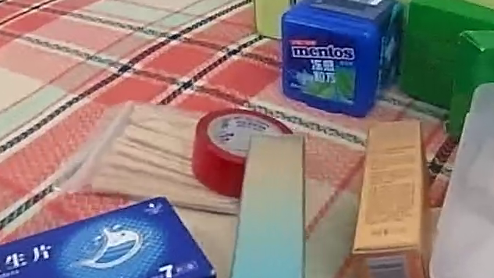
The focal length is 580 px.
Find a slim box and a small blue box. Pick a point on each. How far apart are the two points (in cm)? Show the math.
Slim box: pixel (391, 231), depth ≈ 19.7 cm
Small blue box: pixel (113, 277), depth ≈ 19.8 cm
Difference in the image plane ≈ 9.8 cm
Depth difference = 19.8 - 19.7 = 0.1 cm
Total distance = sqrt(difference in the image plane^2 + depth difference^2) = sqrt(9.8^2 + 0.1^2) = 9.8 cm
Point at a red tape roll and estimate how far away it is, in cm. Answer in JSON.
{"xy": [222, 136], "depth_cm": 26.1}
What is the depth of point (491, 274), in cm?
18.1
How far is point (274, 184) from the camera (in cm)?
18.1
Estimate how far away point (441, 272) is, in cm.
18.4
